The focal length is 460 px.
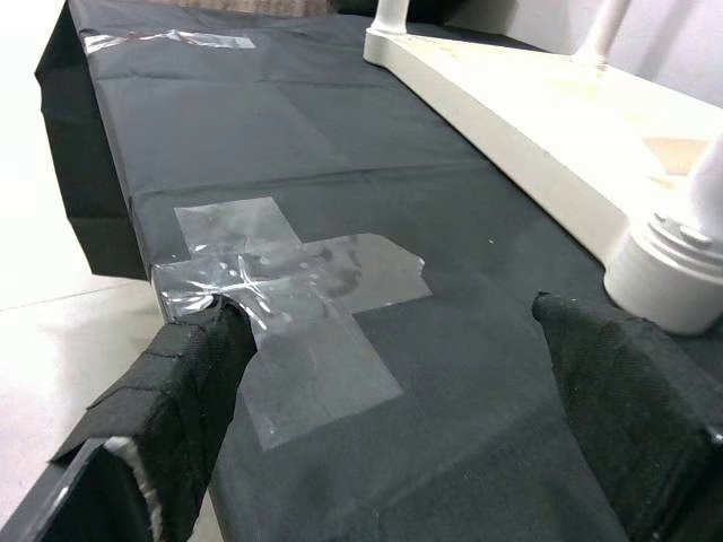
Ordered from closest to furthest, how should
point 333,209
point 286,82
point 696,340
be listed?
point 696,340 → point 333,209 → point 286,82

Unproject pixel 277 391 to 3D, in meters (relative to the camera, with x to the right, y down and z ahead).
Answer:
(-0.034, 0.044, 0.172)

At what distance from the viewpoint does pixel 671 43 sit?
73.0 centimetres

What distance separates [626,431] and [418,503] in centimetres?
9.1

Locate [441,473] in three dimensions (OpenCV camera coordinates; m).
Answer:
(0.025, 0.067, 0.155)

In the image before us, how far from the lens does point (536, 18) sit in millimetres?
907

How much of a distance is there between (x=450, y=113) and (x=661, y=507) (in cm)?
41.9

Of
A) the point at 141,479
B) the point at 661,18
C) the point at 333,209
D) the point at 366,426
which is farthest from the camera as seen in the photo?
the point at 661,18

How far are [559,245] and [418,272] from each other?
0.106 meters

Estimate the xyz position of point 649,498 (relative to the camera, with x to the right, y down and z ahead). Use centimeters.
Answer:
(4.1, 3.3, 6.7)

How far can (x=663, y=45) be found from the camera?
739 millimetres

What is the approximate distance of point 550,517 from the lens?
0.487 feet

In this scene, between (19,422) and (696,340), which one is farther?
(19,422)

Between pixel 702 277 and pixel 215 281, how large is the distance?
22.2 centimetres

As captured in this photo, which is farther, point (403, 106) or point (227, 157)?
point (403, 106)

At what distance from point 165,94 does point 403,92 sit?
237mm

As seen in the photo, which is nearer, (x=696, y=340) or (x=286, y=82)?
(x=696, y=340)

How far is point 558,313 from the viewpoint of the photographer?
98 mm

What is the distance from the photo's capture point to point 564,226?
0.309 m

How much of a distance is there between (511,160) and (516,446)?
0.249 m

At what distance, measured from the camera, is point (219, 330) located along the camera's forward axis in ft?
0.284

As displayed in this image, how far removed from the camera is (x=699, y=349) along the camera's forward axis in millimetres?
226

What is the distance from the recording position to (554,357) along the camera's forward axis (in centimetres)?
9.9
